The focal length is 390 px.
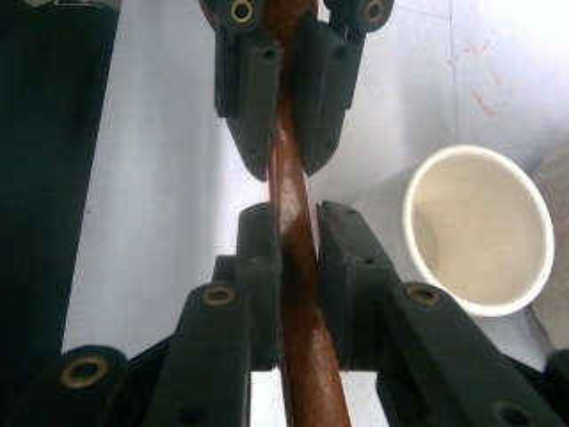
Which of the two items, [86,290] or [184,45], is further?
[184,45]

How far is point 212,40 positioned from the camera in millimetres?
209

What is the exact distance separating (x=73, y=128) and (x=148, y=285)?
88 mm

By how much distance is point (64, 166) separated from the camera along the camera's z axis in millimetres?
183

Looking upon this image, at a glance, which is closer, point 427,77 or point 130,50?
point 130,50

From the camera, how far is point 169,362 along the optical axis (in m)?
0.054

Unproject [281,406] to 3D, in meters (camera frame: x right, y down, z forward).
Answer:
(-0.001, 0.090, 0.181)

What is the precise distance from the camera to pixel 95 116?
0.192m

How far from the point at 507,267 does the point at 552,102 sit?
0.542 feet

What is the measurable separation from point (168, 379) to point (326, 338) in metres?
0.046

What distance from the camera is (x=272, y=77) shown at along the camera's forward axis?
8.1 centimetres

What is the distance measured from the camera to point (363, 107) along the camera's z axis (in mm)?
225

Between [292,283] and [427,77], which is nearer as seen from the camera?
[292,283]

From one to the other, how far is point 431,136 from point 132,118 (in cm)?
16.9

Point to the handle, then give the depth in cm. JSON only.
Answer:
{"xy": [313, 354], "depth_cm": 8.7}

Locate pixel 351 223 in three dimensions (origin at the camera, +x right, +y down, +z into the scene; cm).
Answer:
(1.5, 0.2, 9.2)

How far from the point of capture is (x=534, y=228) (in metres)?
0.153

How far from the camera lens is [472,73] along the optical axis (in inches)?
9.85
